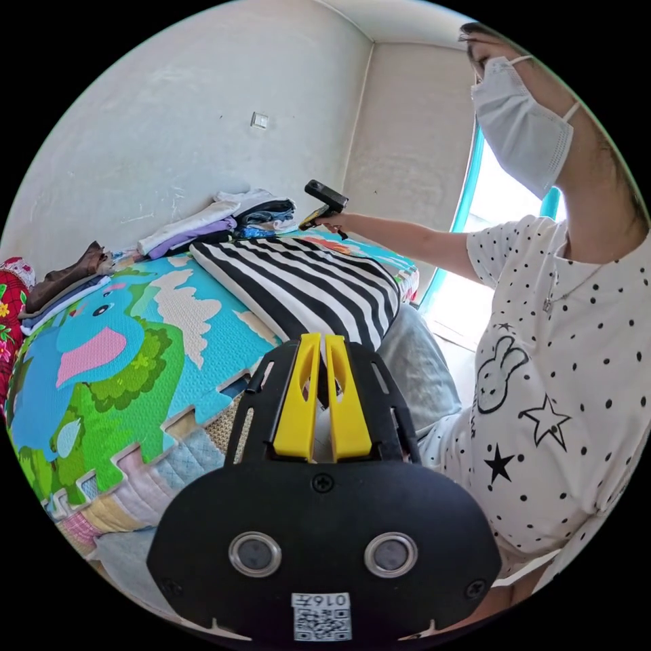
3D distance between the spot at pixel (212, 460) and the spot at pixel (424, 213): 223.3 centimetres.
depth of the spot at pixel (231, 369): 25.2 centimetres.
3D dist the spot at pixel (463, 287) to the spot at pixel (239, 203): 228.7 centimetres.
camera-to-spot at pixel (463, 287) distance: 183.3 centimetres.
distance camera to the spot at pixel (436, 211): 148.3 centimetres.
viewer distance to the spot at pixel (424, 213): 155.4 centimetres.
the spot at pixel (212, 460) compared to the spot at pixel (293, 399), nearer: The spot at pixel (293, 399).
